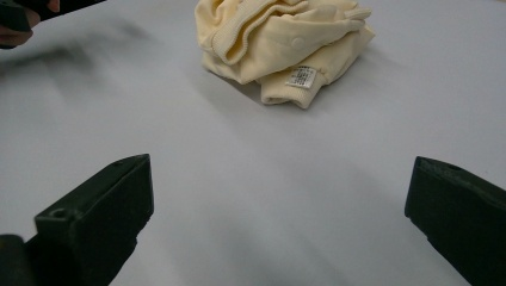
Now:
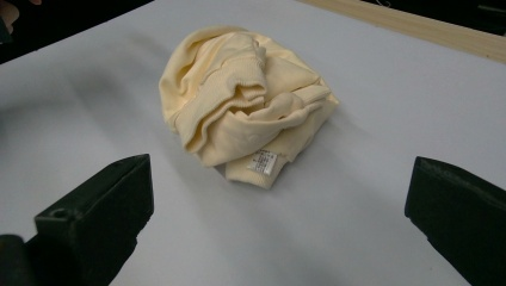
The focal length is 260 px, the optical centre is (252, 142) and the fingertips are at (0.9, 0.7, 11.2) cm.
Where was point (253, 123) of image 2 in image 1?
[299, 23]
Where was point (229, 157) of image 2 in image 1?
[270, 69]
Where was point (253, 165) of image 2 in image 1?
[292, 79]
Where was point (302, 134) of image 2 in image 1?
[341, 54]
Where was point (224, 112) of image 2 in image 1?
[268, 17]
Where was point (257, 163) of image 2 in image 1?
[296, 78]
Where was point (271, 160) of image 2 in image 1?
[311, 75]
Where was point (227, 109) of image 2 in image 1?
[271, 13]
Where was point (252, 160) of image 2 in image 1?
[291, 76]
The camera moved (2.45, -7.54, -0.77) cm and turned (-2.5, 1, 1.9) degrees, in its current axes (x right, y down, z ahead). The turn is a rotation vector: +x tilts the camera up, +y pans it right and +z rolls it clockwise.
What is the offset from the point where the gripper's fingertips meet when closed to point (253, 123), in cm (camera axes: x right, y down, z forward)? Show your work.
Same point in image 1: (299, 23)
Lens distortion: small
With the camera's turn undone = (299, 23) rotated by (2.5, -1, -1.9) degrees = (291, 8)
Disparity in y = 8 - 123 = -115 px
Pixels from centre = 8 - 142 = -134 px
Depth = (focal length · move down - pixels from centre · move ahead) / disparity = (260 · (-7.54) - (-134) · (-0.77)) / (-115) = (-1960.4 - 103.18) / (-115) = -2063.58 / (-115) = 17.9 cm
Right of the camera = (x - centre x) · depth / focal length = (253 - 252) · 17.9 / 260 = 0.1 cm
Down from the camera = (y - centre y) · depth / focal length = (123 - 142) · 17.9 / 260 = -1.3 cm
From the fingertips = (right, down, depth) - fingertips = (0.1, -1.3, 17.9) - (0.9, 0.7, 11.2) = (-0.8, -2.0, 6.7) cm
If I closed now, would that point be between the fingertips? no
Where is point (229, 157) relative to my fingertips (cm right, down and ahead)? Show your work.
Same point in image 1: (270, 69)
Lens distortion: small
With the camera's turn undone = (270, 69) rotated by (2.5, -1, -1.9) degrees = (263, 56)
Disparity in y = 56 - 157 = -101 px
Pixels from centre = 56 - 142 = -86 px
Depth = (focal length · move down - pixels from centre · move ahead) / disparity = (260 · (-7.54) - (-86) · (-0.77)) / (-101) = (-1960.4 - 66.22) / (-101) = -2026.62 / (-101) = 20.1 cm
Right of the camera = (x - centre x) · depth / focal length = (229 - 252) · 20.1 / 260 = -1.8 cm
Down from the camera = (y - centre y) · depth / focal length = (157 - 142) · 20.1 / 260 = 1.2 cm
From the fingertips = (right, down, depth) - fingertips = (-1.8, 1.2, 20.1) - (0.9, 0.7, 11.2) = (-2.7, 0.5, 8.9) cm
If I closed now, would that point be between the fingertips? no
